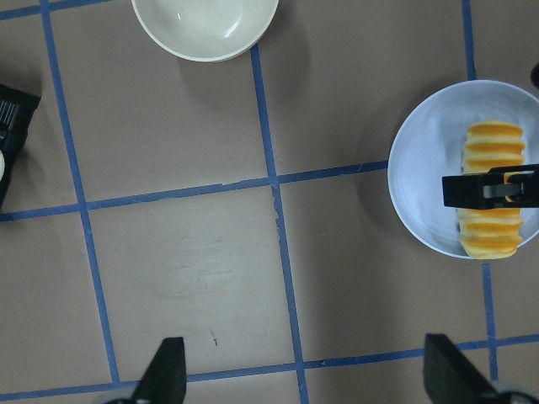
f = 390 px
### Say how the jaws should travel, in their own frame, to arrive at the bowl seen at <197, 29>.
left: 3.9 inches / up: 8.7 inches / forward: 12.2 inches

